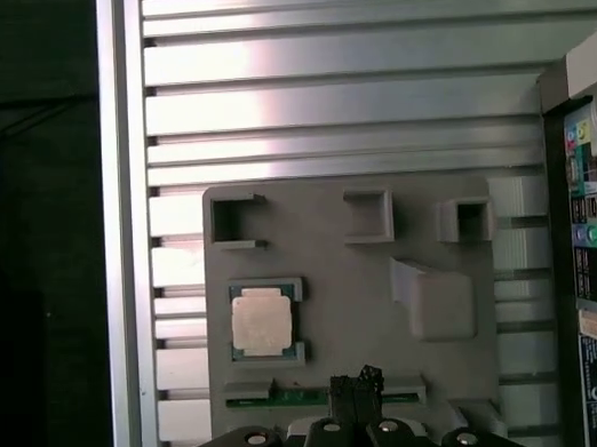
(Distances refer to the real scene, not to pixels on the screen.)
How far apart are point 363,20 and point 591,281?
10.01 inches

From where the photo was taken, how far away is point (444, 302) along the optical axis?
0.20 meters

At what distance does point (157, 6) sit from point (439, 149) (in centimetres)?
25.3

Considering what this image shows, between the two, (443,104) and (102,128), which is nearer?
(443,104)

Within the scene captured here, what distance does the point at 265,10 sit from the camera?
35.7 cm

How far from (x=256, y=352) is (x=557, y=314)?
0.722ft

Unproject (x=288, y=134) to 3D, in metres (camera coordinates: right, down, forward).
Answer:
(-0.007, -0.070, 0.355)

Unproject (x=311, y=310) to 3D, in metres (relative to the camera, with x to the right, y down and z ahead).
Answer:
(0.010, 0.066, 0.344)

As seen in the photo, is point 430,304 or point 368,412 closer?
point 368,412

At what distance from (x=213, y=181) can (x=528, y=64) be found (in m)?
0.26

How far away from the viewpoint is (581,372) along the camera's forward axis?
0.31m

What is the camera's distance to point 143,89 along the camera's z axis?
1.204 feet

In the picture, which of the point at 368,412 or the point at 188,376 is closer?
the point at 368,412

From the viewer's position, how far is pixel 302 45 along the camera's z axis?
35.4cm

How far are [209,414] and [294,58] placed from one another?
0.28m

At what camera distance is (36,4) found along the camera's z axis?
1.28 metres

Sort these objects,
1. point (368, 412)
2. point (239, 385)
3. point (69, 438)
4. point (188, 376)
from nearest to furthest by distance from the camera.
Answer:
point (368, 412)
point (239, 385)
point (188, 376)
point (69, 438)

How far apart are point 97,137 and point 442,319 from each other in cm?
124.7

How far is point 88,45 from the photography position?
4.129 ft

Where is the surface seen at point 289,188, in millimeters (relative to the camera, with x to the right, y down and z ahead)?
(-6, -27, 348)

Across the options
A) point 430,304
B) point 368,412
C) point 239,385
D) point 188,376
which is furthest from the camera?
point 188,376

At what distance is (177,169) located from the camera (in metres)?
0.36

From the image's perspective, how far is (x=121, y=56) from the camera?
0.37 m
